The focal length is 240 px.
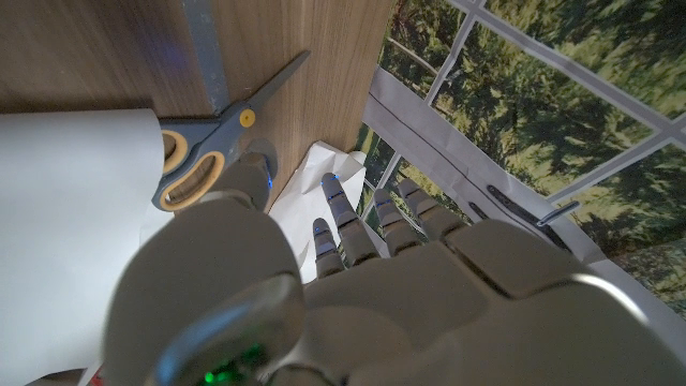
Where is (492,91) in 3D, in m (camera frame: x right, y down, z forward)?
(0.186, -0.118, 0.287)

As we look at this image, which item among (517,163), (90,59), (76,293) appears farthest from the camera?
(517,163)

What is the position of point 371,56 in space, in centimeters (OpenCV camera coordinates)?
(5.1, -19.7, 36.0)

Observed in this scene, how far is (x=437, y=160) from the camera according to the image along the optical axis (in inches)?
15.30

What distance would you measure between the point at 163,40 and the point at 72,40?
0.043 meters

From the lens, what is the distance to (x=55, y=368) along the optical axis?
0.206 metres

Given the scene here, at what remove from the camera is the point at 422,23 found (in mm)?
313

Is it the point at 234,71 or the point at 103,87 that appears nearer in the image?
the point at 103,87

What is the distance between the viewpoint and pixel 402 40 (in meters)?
0.342

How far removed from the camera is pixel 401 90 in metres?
0.379

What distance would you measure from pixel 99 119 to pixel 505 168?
40.1cm

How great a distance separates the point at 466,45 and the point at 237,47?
0.258m

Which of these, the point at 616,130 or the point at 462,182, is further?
the point at 462,182

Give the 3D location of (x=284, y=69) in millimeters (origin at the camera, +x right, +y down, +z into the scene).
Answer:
(-53, -120, 240)

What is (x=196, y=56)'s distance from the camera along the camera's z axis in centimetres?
17.5

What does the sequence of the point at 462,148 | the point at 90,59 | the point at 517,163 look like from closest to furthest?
the point at 90,59 < the point at 517,163 < the point at 462,148

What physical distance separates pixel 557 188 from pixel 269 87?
0.344 meters

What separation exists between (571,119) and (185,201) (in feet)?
1.291

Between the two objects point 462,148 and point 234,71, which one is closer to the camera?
point 234,71

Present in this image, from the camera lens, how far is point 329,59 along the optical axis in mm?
292

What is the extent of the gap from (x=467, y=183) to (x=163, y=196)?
1.266 feet

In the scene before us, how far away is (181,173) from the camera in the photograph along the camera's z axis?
0.203 m

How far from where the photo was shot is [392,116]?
41.2cm
